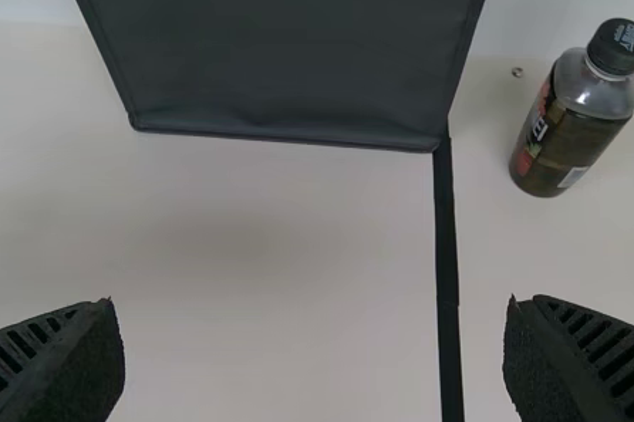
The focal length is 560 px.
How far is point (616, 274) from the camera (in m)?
0.497
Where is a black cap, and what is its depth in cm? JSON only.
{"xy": [619, 47], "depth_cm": 39.4}
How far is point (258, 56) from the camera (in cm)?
45.1
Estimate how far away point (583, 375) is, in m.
0.086
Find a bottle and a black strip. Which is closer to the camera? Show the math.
Bottle: at (587, 97), depth ≈ 42.3 cm
Black strip: at (445, 222), depth ≈ 50.9 cm
Depths: 42.3 < 50.9
Closer to the camera: bottle
